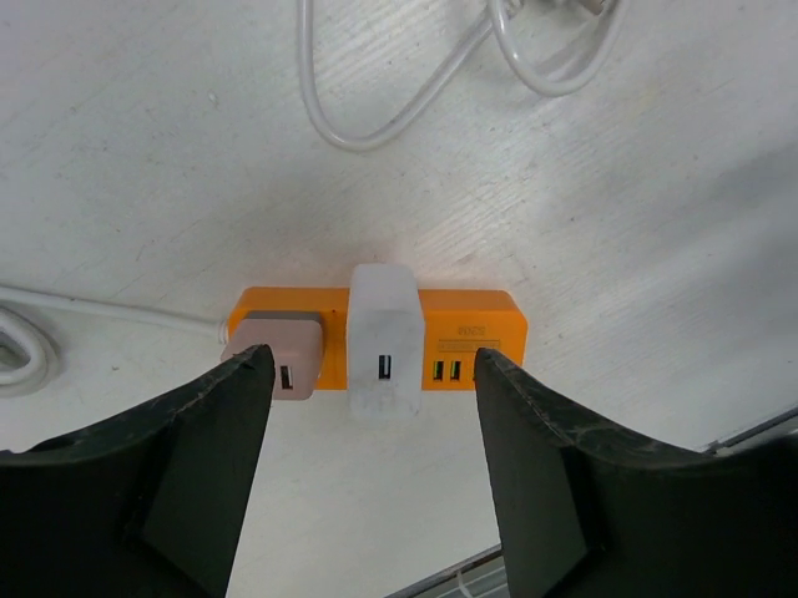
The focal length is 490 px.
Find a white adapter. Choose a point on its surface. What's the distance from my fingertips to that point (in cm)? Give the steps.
Where the fingertips would meet: at (372, 358), depth: about 14.9 cm
White adapter: at (387, 317), depth: about 19.5 cm
Ahead = object depth - fingertip depth = 19.5 - 14.9 = 4.6 cm
Right of the fingertips: about 0.4 cm
Down from the fingertips: about -1.1 cm
Total distance = sqrt(ahead^2 + right^2 + down^2) = sqrt(4.6^2 + 0.4^2 + (-1.1)^2) = 4.7 cm
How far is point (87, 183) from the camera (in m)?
0.25
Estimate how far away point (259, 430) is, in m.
0.14
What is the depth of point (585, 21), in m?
0.23
